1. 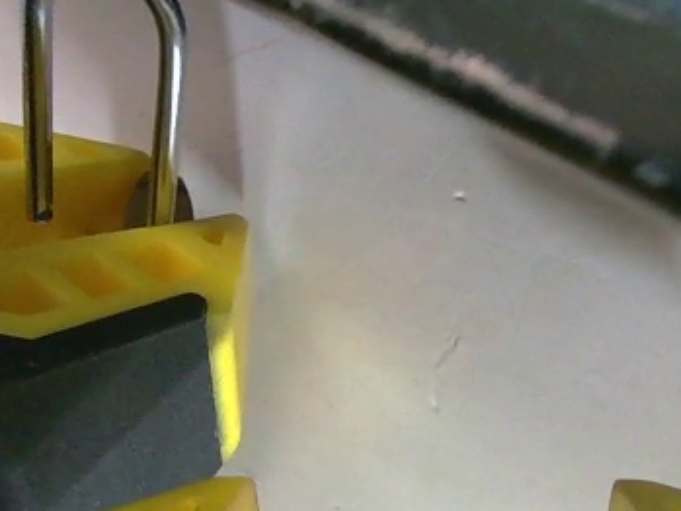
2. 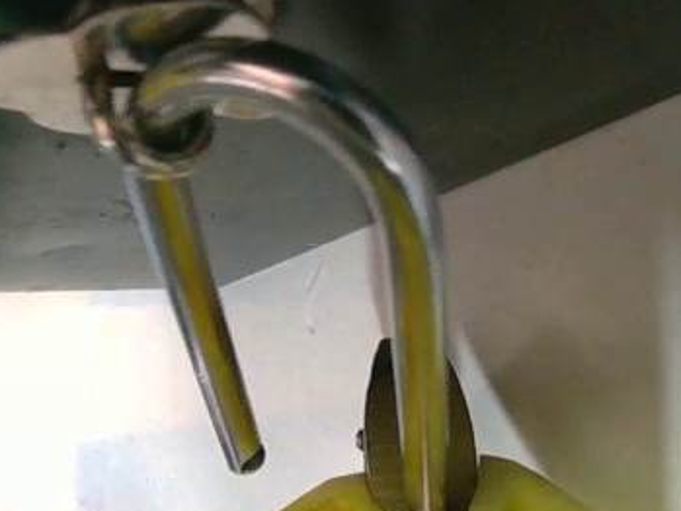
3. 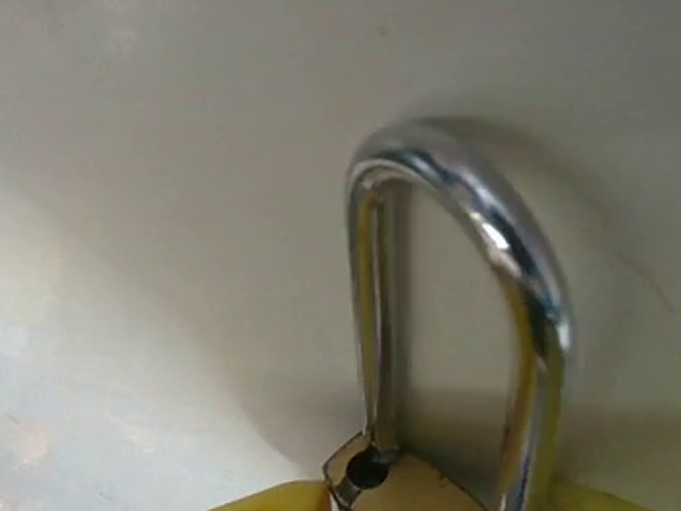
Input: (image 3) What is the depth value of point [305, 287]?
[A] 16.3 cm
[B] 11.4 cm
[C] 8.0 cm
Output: [C] 8.0 cm
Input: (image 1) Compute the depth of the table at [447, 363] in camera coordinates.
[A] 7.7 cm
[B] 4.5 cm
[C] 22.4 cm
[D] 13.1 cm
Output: [D] 13.1 cm
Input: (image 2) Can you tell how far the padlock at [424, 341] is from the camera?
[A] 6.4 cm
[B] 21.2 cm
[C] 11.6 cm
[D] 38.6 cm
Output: [A] 6.4 cm
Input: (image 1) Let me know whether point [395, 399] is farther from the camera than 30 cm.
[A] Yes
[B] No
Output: [B] No
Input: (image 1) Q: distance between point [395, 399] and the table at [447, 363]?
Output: 1.2 cm
